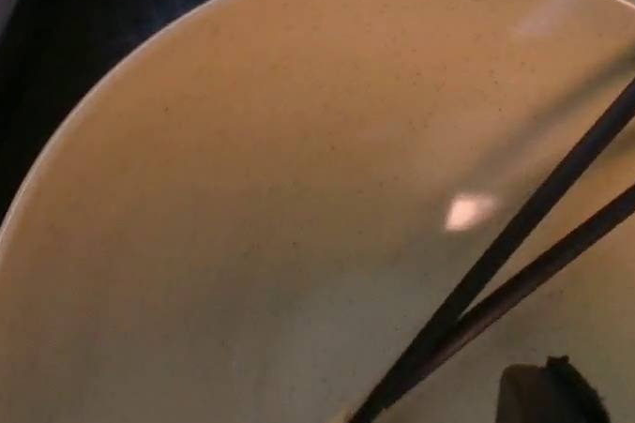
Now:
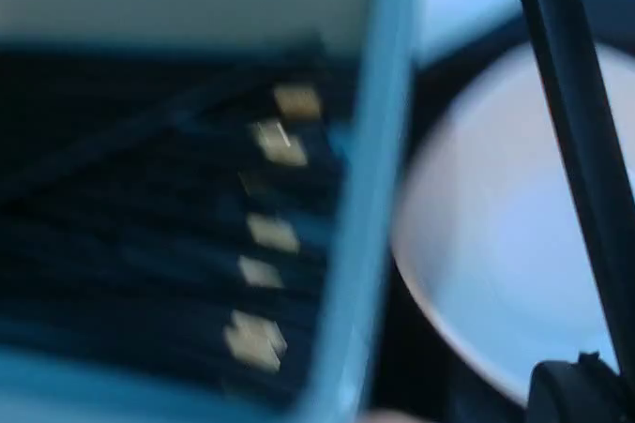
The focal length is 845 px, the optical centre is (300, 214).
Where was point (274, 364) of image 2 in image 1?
out of view
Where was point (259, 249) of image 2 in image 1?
out of view
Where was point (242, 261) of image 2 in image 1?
out of view
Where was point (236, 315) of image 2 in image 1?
out of view
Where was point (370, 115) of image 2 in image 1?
out of view
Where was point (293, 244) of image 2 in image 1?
out of view
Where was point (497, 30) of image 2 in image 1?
out of view
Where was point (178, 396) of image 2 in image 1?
out of view
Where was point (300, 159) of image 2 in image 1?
out of view
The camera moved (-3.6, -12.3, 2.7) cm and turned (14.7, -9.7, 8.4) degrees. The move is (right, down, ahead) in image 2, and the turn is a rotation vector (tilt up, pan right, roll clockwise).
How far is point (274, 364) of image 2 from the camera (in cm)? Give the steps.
Same point in image 1: out of view, so can't triangulate
Estimated depth: about 32.9 cm
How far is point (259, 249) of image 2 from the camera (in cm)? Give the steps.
Same point in image 1: out of view, so can't triangulate
Estimated depth: about 35.4 cm
